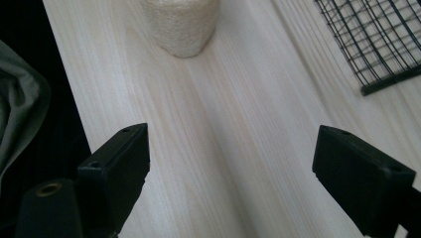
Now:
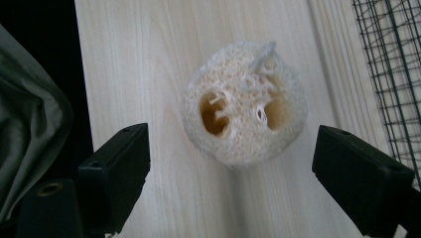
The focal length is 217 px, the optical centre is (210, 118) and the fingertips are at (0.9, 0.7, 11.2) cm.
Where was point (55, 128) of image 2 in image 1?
[33, 98]
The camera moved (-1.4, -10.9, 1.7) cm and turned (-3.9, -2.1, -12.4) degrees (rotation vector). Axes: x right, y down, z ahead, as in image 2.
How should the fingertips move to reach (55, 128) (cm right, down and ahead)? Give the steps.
In image 1: (33, 98)
Lens distortion: small
Corrected for the turn = (33, 98) rotated by (3.9, 2.1, 12.4) degrees = (53, 48)
Parallax in y = 48 - 128 = -80 px
Pixels from centre = 48 - 118 = -70 px
Depth = (focal length × move down - pixels from centre × move ahead) / parallax = (217 × (-10.9) - (-70) × 1.7) / (-80) = (-2365.3 - (-119)) / (-80) = -2246.3 / (-80) = 28.1 cm
Right of the camera ≈ -20.3 cm
Down from the camera ≈ 1.3 cm
Offset = (right, down, depth) - fingertips = (-20.3, 1.3, 28.1) - (0.9, 0.7, 11.2) = (-21.2, 0.6, 16.9) cm
Would the fingertips close on that exact spot? no
